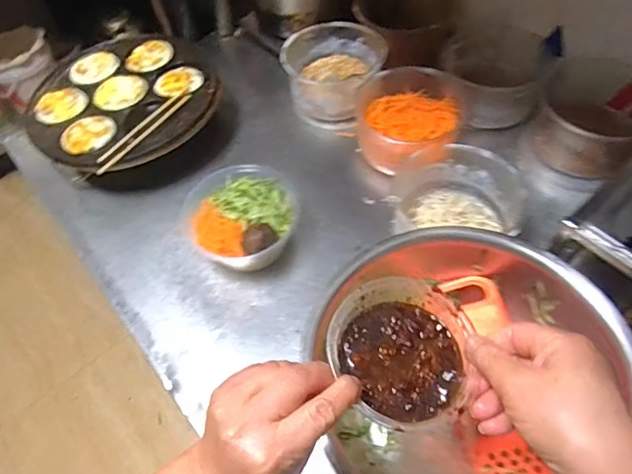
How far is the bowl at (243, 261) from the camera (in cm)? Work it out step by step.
Opposite edges: (181, 217), (298, 217)
Real span ≈ 17.4 cm
Apparent span = 298 - 181 = 117 px
Focal length ≈ 480 px
Depth = focal length * real span / apparent span = 480 * 17.4 / 117 = 71.4 cm
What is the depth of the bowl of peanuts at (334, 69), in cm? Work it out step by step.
Opposite edges: (279, 54), (387, 54)
Real span ≈ 19.9 cm
Apparent span = 387 - 279 = 108 px
Depth = focal length * real span / apparent span = 480 * 19.9 / 108 = 88.4 cm
